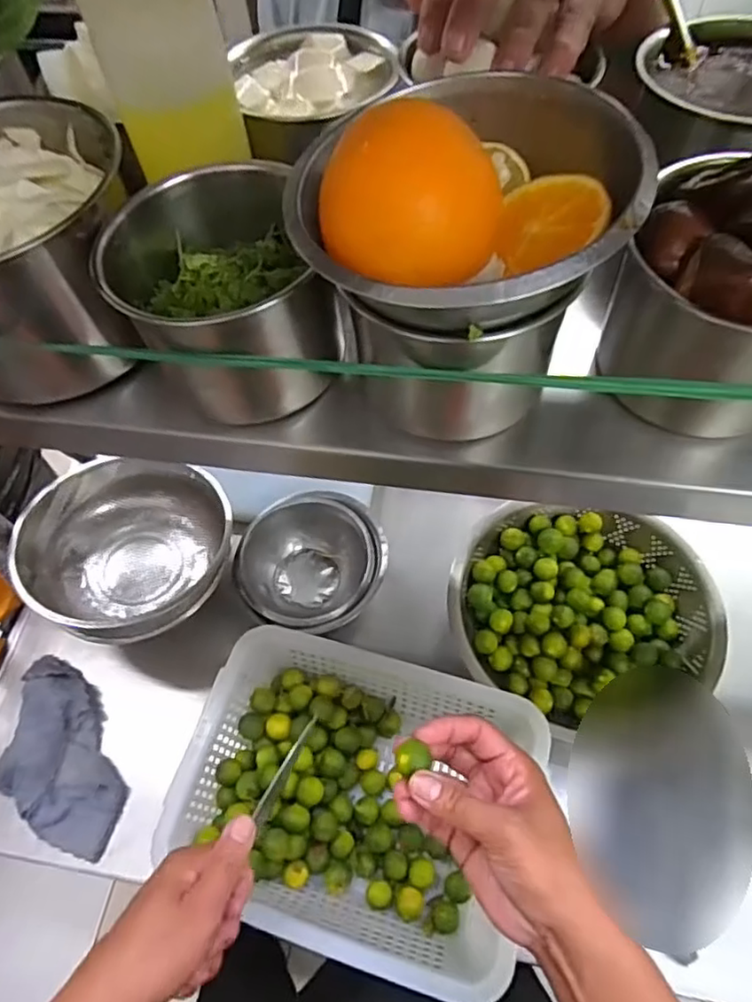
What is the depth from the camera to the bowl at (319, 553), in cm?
70.7
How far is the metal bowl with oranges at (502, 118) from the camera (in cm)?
26.1
